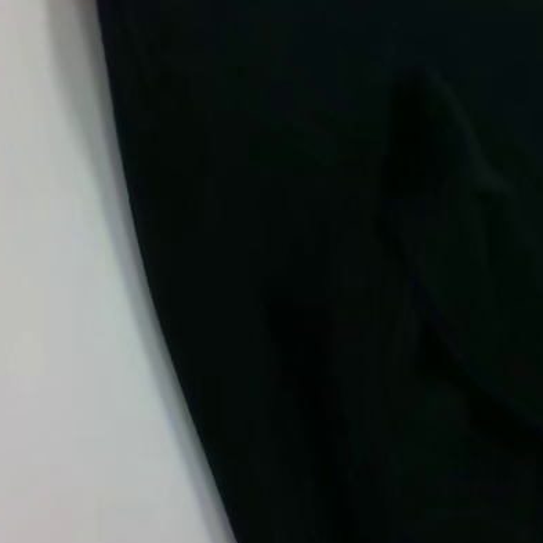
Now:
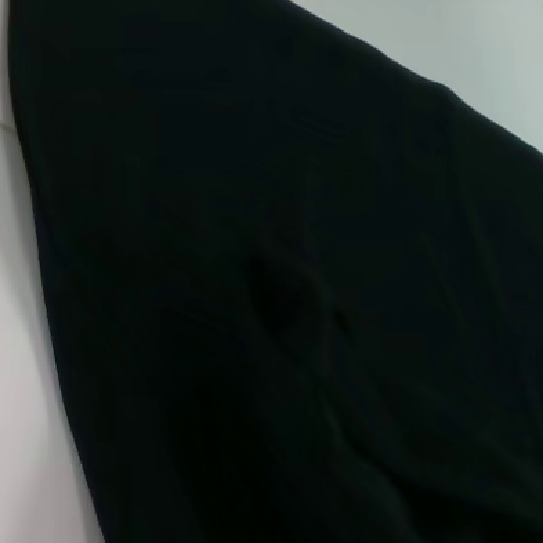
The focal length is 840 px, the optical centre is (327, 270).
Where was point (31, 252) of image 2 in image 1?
[101, 104]
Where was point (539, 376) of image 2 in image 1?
out of view
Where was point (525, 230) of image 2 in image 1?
out of view
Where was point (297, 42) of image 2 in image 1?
out of view
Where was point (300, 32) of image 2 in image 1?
out of view
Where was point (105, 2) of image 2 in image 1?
out of view
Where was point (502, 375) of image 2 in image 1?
out of view
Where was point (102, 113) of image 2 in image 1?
out of view
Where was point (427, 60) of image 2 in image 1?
out of view
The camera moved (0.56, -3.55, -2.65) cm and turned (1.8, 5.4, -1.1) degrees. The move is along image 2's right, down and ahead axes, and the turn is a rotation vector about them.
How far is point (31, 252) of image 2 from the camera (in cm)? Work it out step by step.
Match in image 1: (101, 104)
Lens distortion: small
Corrected for the turn = (101, 104) rotated by (-1.8, -5.4, 1.1) degrees = (18, 121)
Parallax in y = 121 - 252 = -131 px
Pixels from centre = 121 - 270 = -149 px
Depth = (focal length · move down - pixels from centre · move ahead) / parallax = (840 · (-3.55) - (-149) · (-2.65)) / (-131) = (-2982 - 394.85) / (-131) = -3376.85 / (-131) = 25.8 cm
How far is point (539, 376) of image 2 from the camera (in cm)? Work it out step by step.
Match in image 1: out of view, so can't triangulate
Depth by eye ≈ 43.3 cm
